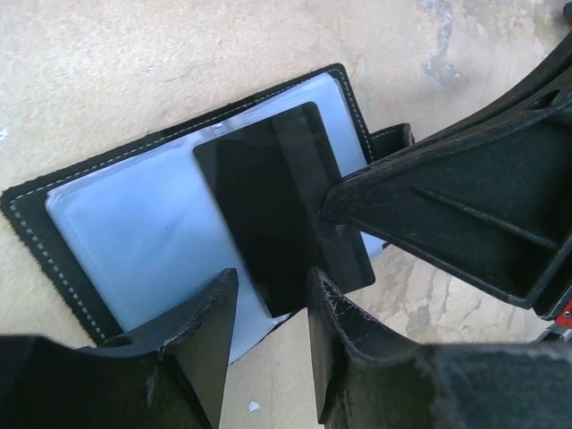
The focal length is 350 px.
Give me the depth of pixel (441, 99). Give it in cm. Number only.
22.6

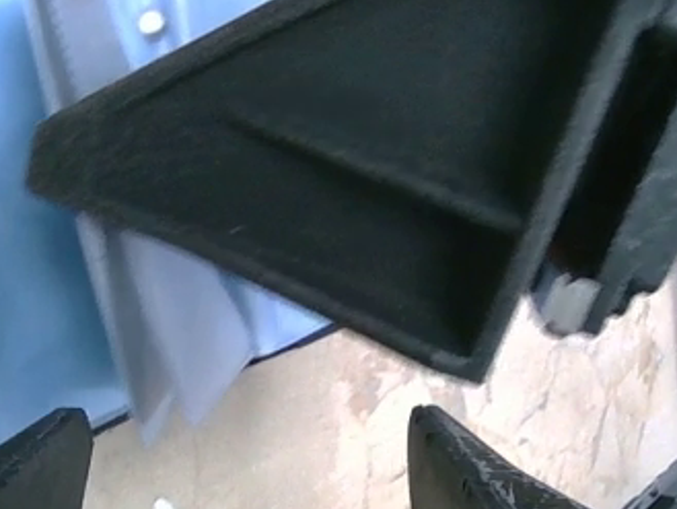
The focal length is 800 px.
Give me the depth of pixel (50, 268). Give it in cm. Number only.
16.1

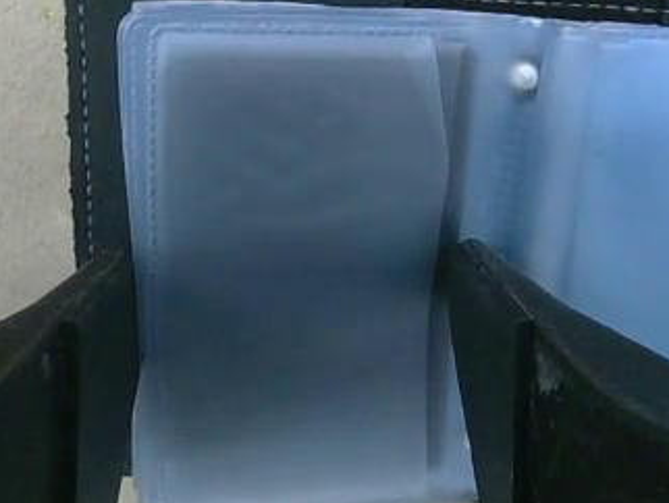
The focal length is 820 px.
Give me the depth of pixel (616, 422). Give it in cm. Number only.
7.3

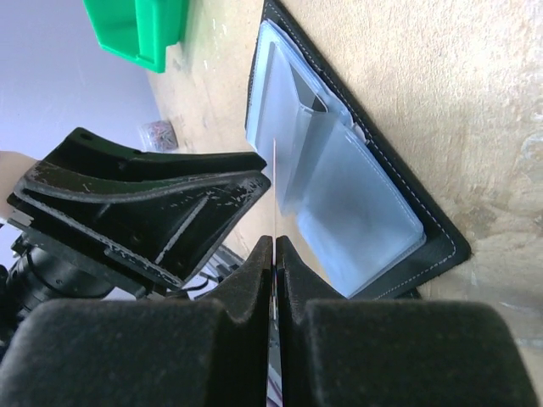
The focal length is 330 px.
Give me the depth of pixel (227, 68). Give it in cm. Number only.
26.3

